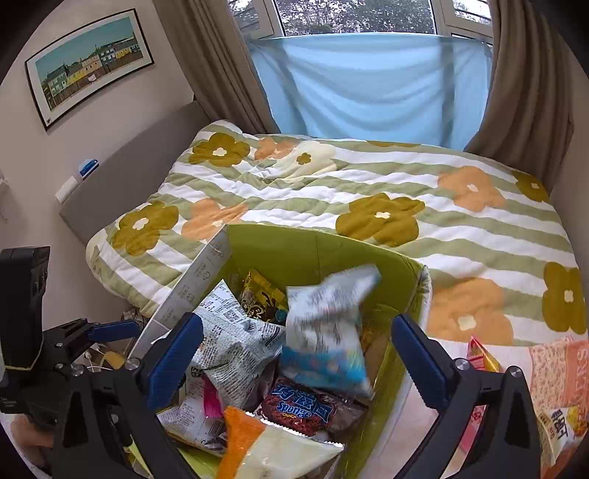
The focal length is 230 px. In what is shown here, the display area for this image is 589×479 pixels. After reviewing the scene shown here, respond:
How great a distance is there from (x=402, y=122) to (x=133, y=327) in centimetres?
132.7

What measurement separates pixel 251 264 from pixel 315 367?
6.34 inches

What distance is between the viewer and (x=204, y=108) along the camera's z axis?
1.11 metres

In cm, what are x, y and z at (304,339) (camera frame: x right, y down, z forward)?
(0.9, 7.9, 18.9)

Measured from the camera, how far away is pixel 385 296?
0.739 feet

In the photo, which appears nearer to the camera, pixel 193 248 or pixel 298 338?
pixel 298 338

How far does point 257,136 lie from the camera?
1.13 m

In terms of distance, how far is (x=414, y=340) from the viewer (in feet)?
0.29

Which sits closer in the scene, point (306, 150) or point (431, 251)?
point (431, 251)

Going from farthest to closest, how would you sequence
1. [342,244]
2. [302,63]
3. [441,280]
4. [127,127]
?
[302,63] → [127,127] → [441,280] → [342,244]

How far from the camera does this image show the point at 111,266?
2.128 ft

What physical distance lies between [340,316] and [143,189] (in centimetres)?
116.3

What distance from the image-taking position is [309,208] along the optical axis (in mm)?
730

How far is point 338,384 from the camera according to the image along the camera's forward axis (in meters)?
0.18

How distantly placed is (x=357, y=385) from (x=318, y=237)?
0.15 meters

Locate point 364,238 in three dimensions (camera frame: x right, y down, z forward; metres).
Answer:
(0.189, -0.030, 0.588)

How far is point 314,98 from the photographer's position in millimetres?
1064

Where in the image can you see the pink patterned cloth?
[552, 372]
